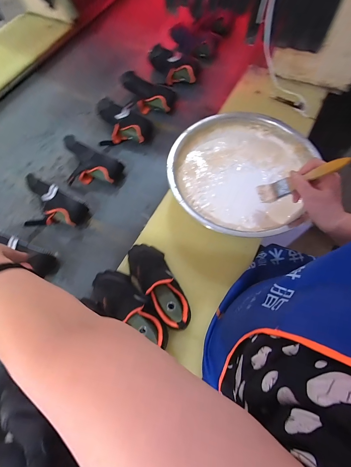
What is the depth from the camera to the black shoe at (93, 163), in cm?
67.0
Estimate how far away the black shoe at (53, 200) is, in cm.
60.7
